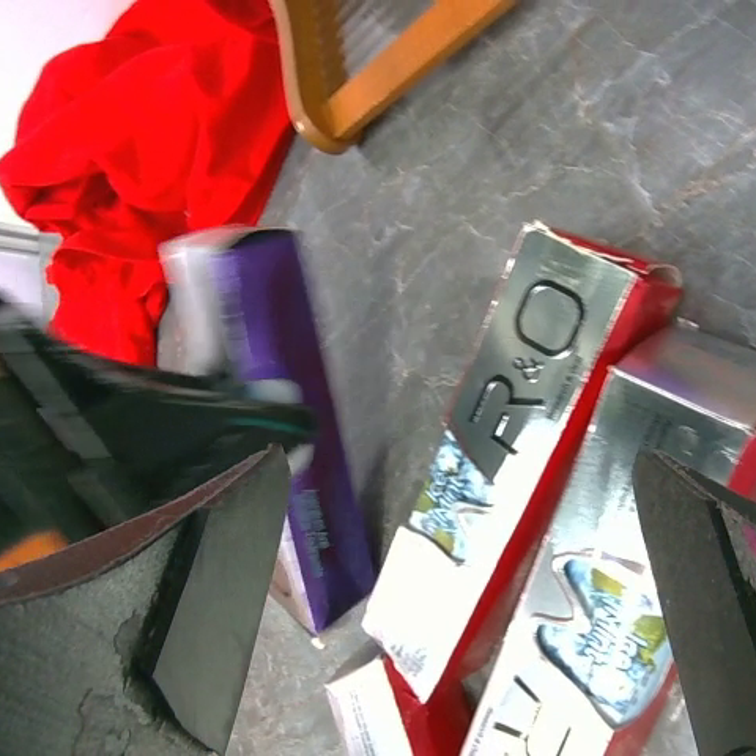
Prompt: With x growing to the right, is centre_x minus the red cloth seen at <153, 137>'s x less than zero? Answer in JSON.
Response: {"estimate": "no"}

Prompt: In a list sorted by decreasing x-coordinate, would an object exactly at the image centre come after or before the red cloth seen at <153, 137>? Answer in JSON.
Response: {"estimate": "before"}

